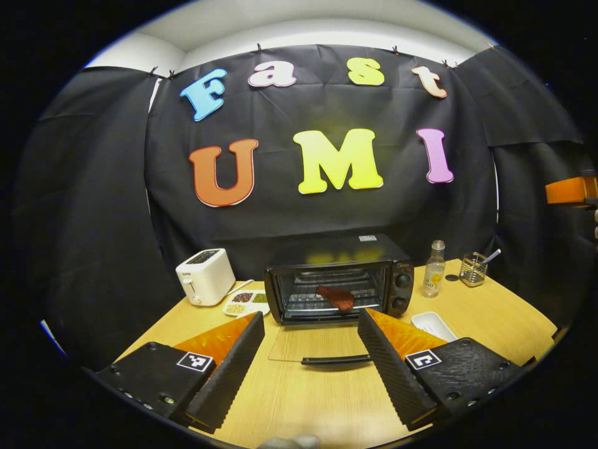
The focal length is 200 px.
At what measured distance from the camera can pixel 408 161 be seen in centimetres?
70.2

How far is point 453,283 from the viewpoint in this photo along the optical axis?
47.5 centimetres

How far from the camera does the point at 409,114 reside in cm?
65.9

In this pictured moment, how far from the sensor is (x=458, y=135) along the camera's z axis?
638 millimetres

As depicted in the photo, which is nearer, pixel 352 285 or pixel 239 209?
pixel 352 285

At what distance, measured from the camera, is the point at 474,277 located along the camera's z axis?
0.414 m

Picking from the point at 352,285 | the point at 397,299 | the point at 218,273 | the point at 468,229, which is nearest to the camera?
the point at 397,299

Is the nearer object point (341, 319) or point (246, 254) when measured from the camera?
point (341, 319)

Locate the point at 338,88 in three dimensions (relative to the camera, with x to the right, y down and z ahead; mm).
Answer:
(167, -710, 694)

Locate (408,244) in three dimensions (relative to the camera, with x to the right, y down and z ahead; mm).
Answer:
(460, 93, 746)

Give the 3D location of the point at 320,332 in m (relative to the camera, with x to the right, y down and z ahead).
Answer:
(0.049, 0.298, 0.418)

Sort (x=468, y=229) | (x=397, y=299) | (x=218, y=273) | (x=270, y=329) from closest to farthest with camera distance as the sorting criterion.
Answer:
1. (x=397, y=299)
2. (x=270, y=329)
3. (x=218, y=273)
4. (x=468, y=229)

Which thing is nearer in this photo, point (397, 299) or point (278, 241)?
point (397, 299)

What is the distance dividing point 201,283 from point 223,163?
53.4 centimetres

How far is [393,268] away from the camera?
0.375 metres

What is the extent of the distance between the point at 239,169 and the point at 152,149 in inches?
19.31

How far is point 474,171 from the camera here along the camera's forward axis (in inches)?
25.84

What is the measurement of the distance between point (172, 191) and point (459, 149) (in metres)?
1.335

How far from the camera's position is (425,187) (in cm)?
70.2

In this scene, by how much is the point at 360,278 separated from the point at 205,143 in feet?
2.776

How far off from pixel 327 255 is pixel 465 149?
909mm

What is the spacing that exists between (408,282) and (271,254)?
52.9cm

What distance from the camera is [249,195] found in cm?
75.8
